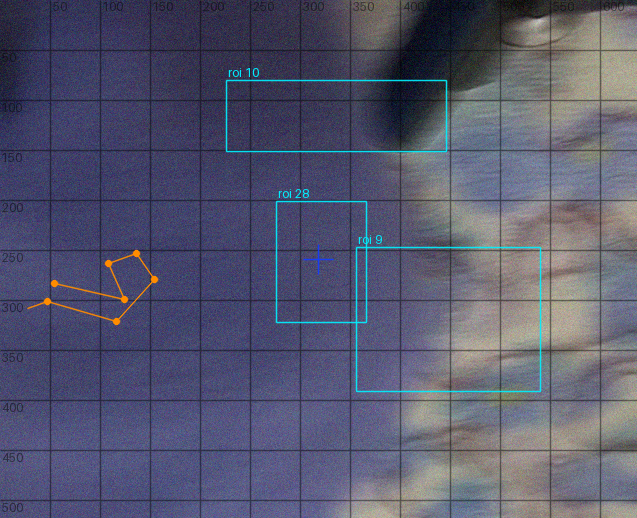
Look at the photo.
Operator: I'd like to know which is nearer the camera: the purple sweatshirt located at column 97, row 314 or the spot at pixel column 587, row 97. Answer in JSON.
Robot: {"estimate": "purple sweatshirt located at column 97, row 314"}
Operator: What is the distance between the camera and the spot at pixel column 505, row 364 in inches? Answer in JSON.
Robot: {"estimate_in": 9.4}
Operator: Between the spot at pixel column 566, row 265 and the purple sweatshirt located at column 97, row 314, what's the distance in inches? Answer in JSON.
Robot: {"estimate_in": 7.1}
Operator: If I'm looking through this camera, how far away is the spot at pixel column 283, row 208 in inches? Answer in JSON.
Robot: {"estimate_in": 4.9}
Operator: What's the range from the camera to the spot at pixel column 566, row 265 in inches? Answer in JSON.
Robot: {"estimate_in": 8.5}
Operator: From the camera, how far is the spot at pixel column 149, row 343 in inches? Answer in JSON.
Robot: {"estimate_in": 4.8}
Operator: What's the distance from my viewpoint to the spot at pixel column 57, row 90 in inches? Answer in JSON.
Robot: {"estimate_in": 4.0}
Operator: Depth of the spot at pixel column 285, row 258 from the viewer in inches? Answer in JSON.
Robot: {"estimate_in": 5.0}
